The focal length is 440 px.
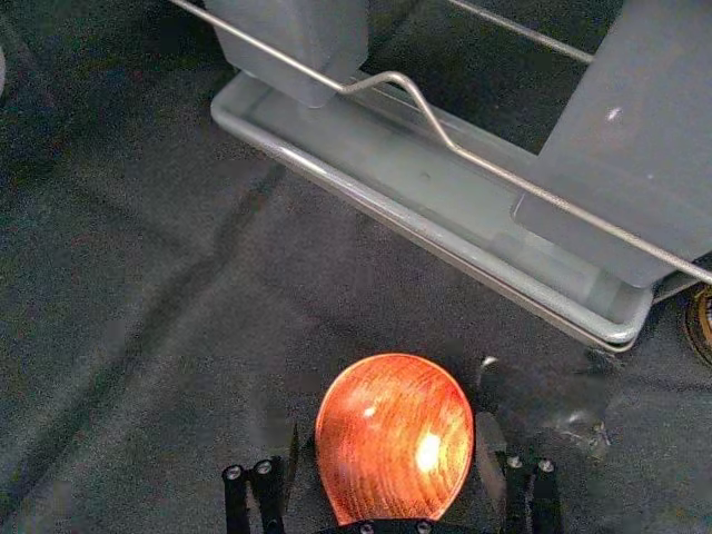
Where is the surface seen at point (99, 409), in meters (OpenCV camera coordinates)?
(-0.121, 0.067, 0.205)

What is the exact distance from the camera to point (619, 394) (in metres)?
0.194

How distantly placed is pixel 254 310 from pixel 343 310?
1.74 inches

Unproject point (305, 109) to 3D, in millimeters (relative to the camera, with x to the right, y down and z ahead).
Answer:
(-28, -87, 241)

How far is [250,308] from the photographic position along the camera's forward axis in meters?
0.217

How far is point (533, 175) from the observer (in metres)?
0.153

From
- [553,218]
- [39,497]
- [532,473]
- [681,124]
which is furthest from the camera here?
[39,497]

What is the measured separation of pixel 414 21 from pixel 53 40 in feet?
0.780

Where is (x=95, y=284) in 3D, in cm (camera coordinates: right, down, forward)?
(-13.6, 0.9, 22.7)

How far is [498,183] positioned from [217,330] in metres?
0.159

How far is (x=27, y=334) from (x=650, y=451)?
297mm

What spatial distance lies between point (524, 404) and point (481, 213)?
0.092 metres

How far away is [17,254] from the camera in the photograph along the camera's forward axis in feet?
0.771

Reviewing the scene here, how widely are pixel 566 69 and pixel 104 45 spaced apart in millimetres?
296

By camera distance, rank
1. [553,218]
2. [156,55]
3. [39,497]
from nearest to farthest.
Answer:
[553,218] → [39,497] → [156,55]

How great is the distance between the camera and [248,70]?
210mm

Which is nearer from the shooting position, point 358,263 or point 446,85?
point 358,263

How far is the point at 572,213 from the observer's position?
144 mm

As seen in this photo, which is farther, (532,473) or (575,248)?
(575,248)

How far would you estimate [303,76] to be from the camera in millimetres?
188

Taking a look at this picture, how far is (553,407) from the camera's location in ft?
0.634

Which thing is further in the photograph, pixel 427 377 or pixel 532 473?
pixel 427 377

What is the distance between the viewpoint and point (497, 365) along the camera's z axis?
20.1 cm
